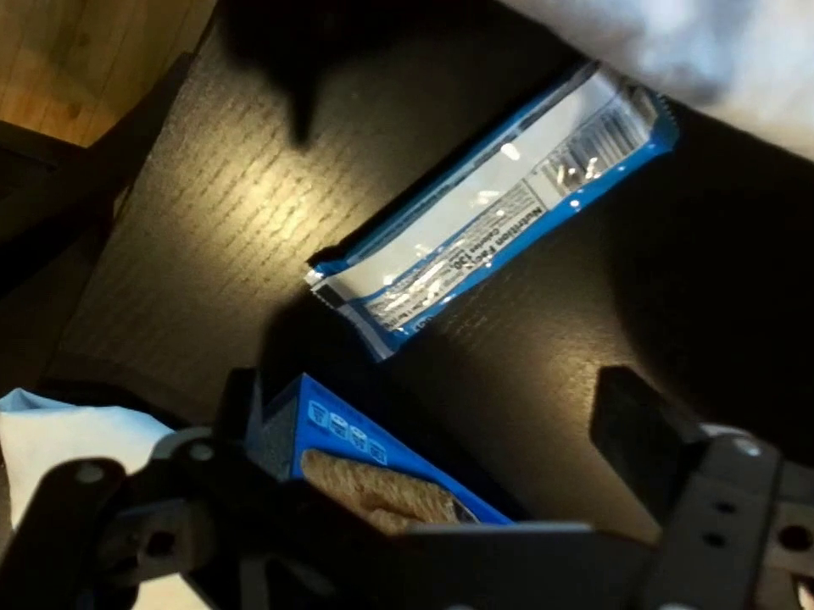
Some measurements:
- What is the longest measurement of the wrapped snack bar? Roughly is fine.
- approx. 14 centimetres
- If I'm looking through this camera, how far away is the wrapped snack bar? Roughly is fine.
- approx. 23 centimetres
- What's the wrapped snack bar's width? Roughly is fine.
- approx. 4 centimetres
